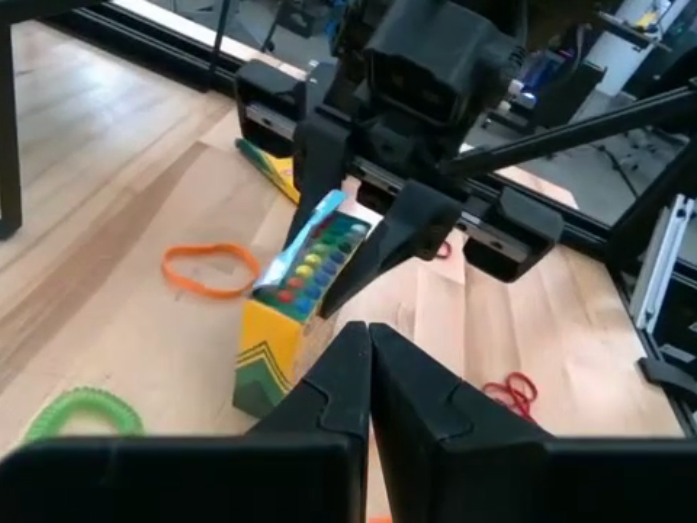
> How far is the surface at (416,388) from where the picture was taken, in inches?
2.9 in
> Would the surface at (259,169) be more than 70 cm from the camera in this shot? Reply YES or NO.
NO
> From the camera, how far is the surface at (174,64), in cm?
51.3 cm
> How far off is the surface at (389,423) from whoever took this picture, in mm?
82 mm
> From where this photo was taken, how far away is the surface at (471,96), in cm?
20.9 cm
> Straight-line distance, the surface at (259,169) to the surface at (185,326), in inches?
8.0 in
